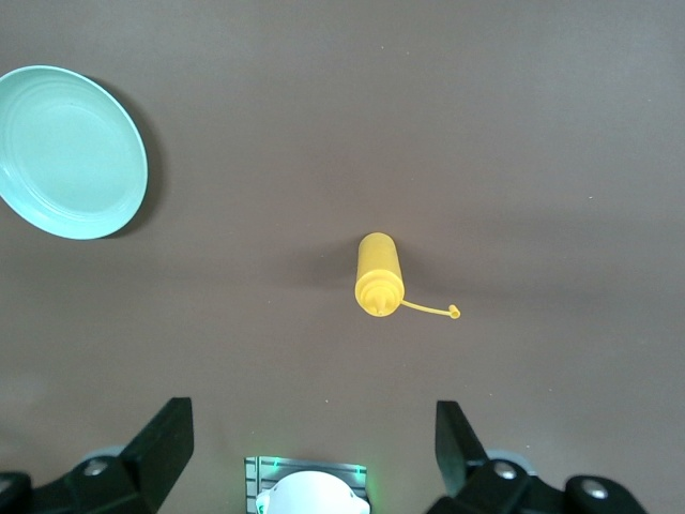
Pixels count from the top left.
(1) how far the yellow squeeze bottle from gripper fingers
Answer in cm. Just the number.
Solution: 23.4
